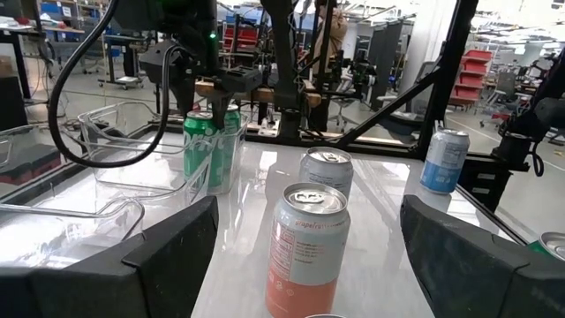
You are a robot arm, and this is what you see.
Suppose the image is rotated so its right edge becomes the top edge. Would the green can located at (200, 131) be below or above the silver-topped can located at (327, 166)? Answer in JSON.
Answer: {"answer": "below"}
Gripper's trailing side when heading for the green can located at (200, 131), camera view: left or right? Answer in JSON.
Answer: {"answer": "right"}
